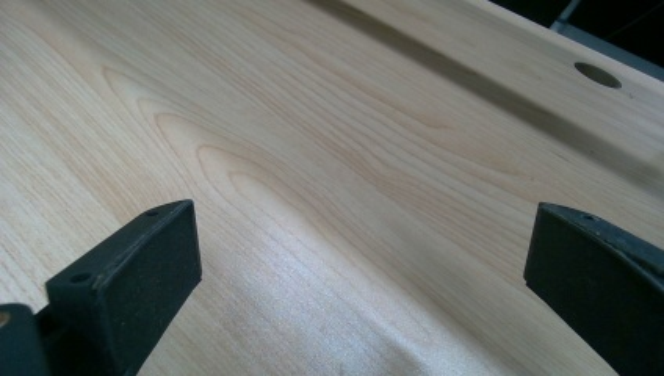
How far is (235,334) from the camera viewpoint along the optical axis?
0.106 metres

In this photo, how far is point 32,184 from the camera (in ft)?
0.406

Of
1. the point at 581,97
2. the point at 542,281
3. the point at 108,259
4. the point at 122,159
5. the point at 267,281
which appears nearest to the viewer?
the point at 108,259

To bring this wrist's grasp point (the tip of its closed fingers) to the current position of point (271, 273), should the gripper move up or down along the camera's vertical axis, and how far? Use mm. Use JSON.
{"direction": "down", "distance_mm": 24}

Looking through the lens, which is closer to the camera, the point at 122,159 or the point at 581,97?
the point at 122,159

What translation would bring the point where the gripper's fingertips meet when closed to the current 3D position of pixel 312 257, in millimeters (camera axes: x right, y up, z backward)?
(-16, -20, -18)

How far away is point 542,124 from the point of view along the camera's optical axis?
0.248m

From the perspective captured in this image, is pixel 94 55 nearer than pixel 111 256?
No

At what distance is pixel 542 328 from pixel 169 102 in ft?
0.641

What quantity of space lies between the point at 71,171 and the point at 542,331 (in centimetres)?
19.4

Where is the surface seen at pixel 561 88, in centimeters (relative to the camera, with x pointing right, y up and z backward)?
(20.7, 8.9, -30.4)

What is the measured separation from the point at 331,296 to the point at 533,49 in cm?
36.9

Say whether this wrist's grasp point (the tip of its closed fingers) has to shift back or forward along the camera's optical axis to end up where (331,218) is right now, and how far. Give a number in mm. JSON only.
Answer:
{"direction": "forward", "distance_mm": 33}

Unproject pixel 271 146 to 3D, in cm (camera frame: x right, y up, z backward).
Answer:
(-2.9, 2.0, -16.7)

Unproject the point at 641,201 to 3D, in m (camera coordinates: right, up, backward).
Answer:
(0.194, -0.008, -0.211)

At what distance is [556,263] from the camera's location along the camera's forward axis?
81mm

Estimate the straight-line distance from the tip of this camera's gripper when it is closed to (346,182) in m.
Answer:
0.051

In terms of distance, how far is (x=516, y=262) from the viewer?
0.502ft

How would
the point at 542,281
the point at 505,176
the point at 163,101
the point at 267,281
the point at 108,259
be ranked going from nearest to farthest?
1. the point at 108,259
2. the point at 542,281
3. the point at 267,281
4. the point at 163,101
5. the point at 505,176

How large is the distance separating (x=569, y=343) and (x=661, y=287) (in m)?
0.093

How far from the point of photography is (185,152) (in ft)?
0.495

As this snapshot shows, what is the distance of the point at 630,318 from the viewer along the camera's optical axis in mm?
64

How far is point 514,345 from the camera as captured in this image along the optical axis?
126 millimetres

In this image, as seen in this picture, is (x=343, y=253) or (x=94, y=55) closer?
(x=343, y=253)

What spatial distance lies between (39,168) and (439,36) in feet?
1.030

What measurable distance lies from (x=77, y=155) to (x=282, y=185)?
3.28 inches

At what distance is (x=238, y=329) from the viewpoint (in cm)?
10.7
